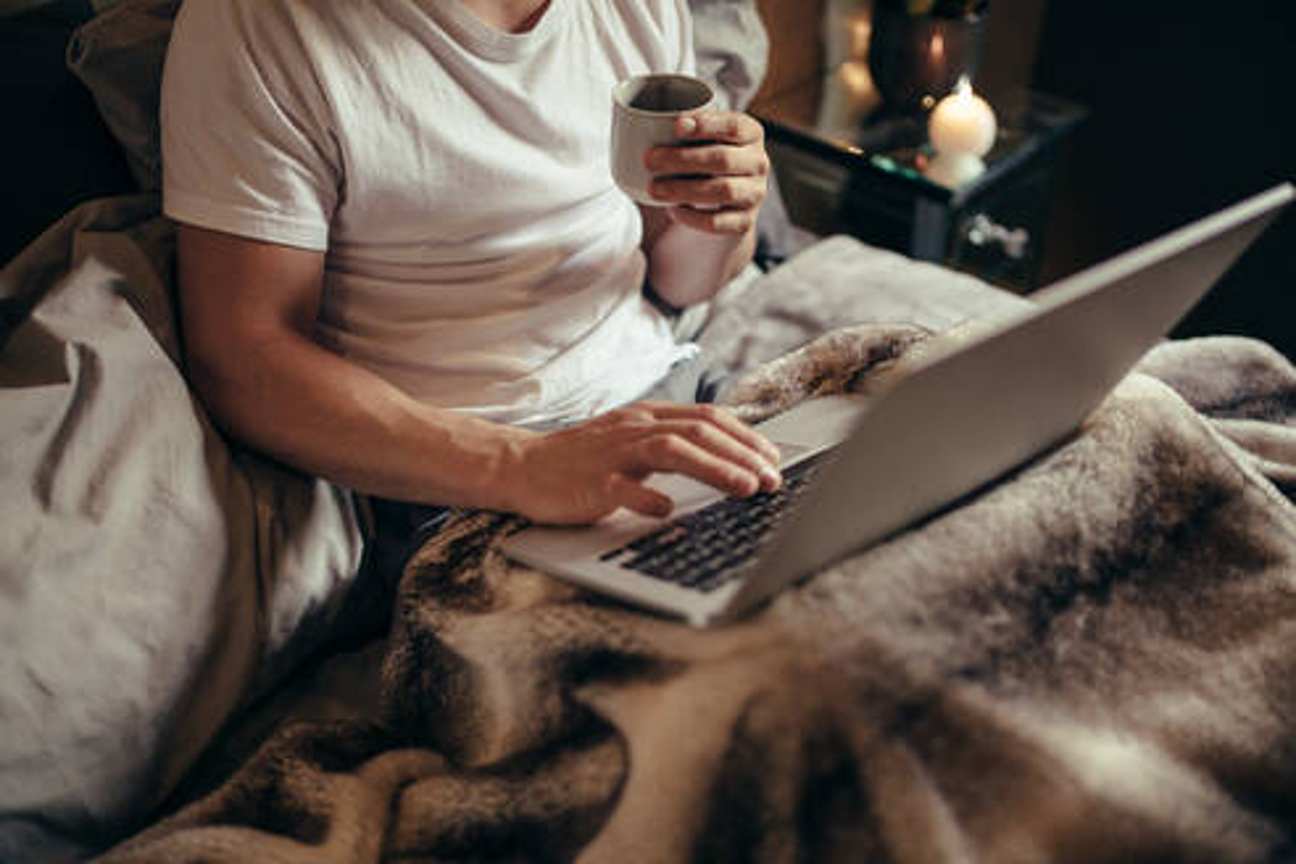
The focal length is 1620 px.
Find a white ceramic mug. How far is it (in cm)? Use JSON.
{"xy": [649, 125], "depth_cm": 116.1}
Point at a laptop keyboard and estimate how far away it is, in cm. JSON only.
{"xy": [712, 536], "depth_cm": 107.8}
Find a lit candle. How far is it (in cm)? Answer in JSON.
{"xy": [960, 135], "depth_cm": 178.2}
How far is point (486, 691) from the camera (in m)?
1.065
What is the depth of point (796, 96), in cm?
202.8
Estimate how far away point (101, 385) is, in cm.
114.3
